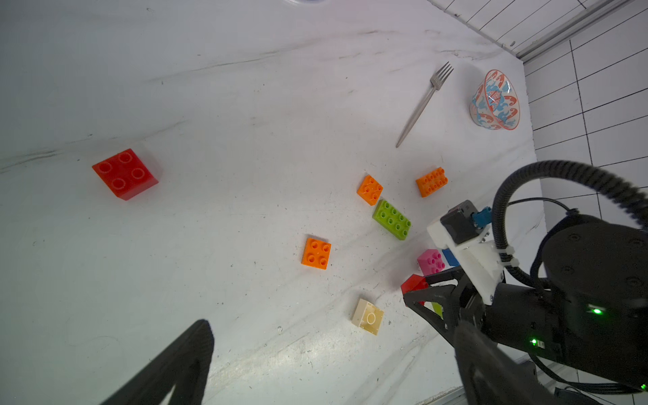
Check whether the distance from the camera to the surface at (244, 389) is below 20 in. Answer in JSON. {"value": true}
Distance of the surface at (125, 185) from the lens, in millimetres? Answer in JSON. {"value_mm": 203}
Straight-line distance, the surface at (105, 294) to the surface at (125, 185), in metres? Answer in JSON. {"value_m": 0.093}
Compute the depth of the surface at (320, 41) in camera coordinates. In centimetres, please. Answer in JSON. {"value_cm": 34.4}
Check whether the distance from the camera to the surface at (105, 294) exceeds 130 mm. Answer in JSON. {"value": true}
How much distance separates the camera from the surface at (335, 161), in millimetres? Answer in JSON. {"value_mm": 329}
